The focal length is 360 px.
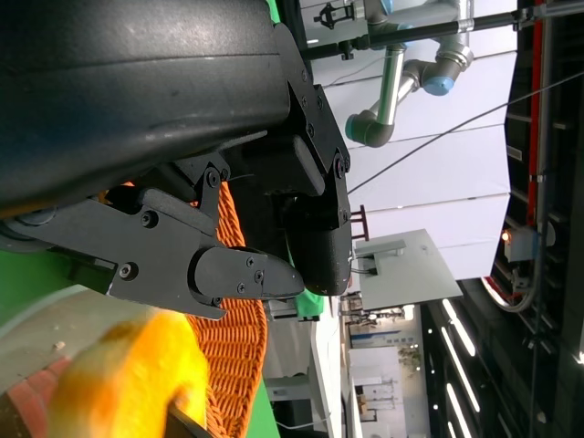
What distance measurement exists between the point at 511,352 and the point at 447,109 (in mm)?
4116

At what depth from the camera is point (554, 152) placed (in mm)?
3392

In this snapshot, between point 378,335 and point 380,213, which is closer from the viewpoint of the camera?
point 380,213

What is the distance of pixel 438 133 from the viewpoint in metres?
1.84

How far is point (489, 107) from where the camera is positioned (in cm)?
175.3

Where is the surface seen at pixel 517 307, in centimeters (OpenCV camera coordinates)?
(273.5, 109.6, 439.7)

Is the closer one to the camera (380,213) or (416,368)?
(380,213)

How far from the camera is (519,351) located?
452.2 cm

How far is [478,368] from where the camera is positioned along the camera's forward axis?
204.06 inches

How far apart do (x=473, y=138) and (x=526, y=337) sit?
3804 mm

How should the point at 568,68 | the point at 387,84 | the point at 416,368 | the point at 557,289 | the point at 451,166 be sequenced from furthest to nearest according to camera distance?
the point at 416,368, the point at 557,289, the point at 568,68, the point at 451,166, the point at 387,84

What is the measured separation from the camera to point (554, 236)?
3738mm

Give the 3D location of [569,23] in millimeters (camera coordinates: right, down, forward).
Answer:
(2276, -1646, 2957)

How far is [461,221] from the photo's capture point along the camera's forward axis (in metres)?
2.04

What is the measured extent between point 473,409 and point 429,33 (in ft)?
18.89

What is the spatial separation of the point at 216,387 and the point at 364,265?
1189 mm

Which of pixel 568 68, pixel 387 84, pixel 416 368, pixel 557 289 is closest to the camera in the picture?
pixel 387 84

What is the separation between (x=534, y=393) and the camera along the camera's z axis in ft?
13.25

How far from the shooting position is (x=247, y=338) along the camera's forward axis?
45.6 centimetres

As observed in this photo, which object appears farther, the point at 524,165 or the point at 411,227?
the point at 524,165

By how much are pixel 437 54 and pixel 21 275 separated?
5.267 feet

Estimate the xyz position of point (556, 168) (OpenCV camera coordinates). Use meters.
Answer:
(2.531, -0.505, 3.458)

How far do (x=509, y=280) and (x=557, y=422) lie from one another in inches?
63.79
